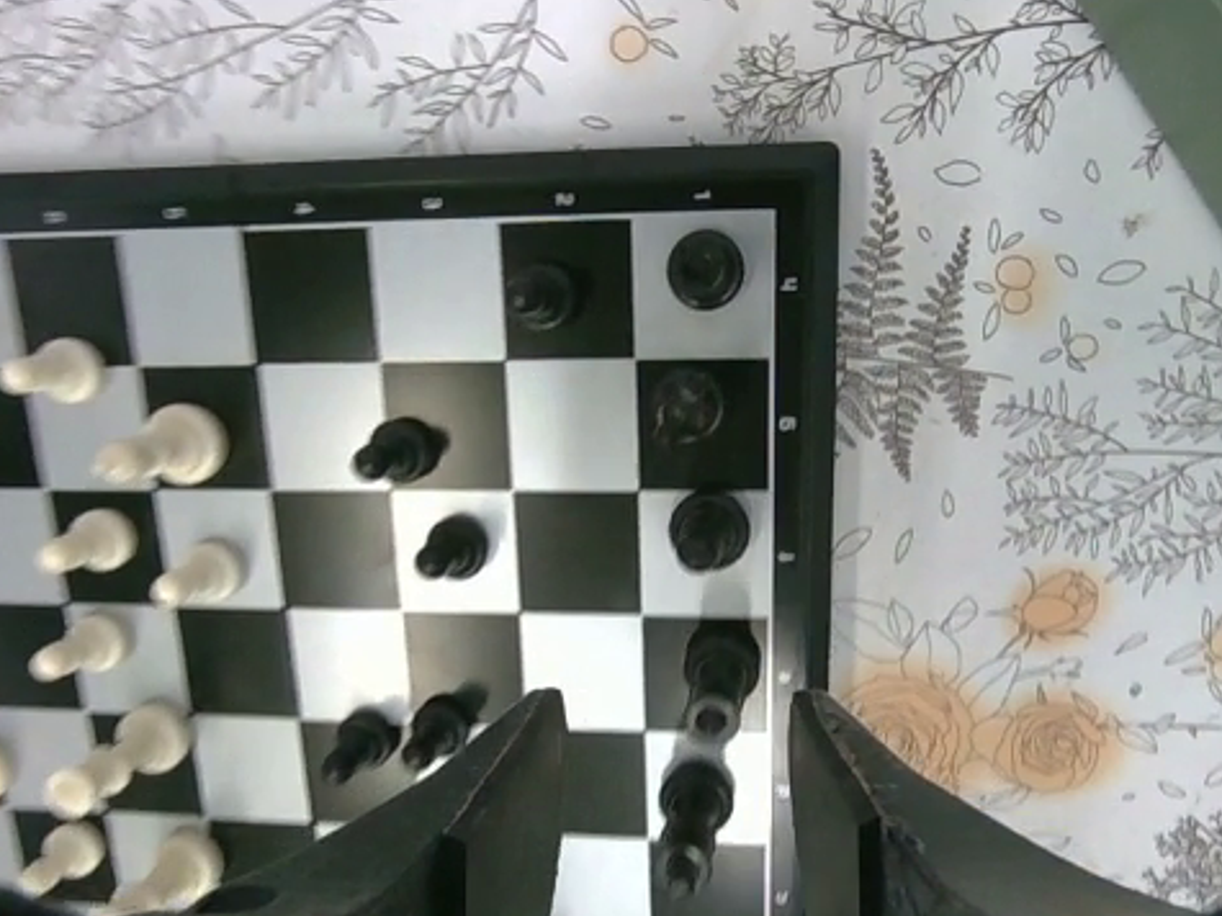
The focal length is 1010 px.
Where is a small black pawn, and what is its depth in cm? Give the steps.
Position in the image: (456, 546)
Edge pixels: (423, 546), (487, 546)
Apparent size = 487 - 423 = 64 px
True size ~ 1.6 cm
Distance from the camera = focal length * true size / apparent size = 1010 * 1.6 / 64 = 25.2 cm
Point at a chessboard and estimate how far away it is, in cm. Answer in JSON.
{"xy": [595, 487], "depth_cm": 24.8}
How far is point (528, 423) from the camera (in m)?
0.245
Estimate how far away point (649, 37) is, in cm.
23.5
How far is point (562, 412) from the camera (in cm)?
24.4
